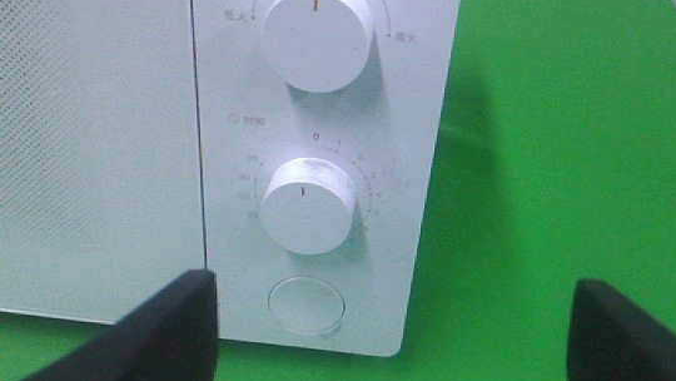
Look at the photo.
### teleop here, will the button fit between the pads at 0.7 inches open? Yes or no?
No.

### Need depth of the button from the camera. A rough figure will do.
11 inches.

